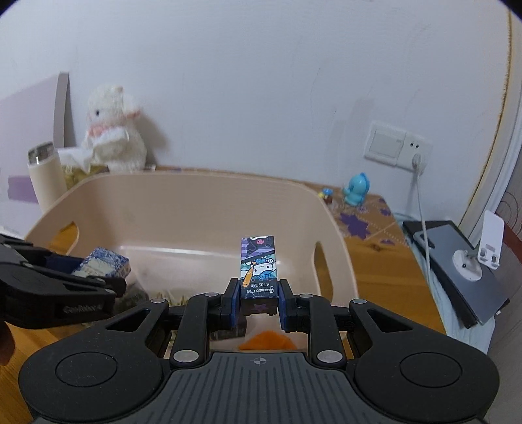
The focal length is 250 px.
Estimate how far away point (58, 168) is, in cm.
29.6
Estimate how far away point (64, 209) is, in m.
0.215
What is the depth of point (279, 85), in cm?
43.4
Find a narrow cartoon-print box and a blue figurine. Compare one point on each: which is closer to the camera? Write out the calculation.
Narrow cartoon-print box: pixel (258, 279), depth ≈ 13.0 cm
Blue figurine: pixel (358, 187), depth ≈ 46.5 cm
Compare the depths: 13.0 < 46.5
Closer: narrow cartoon-print box
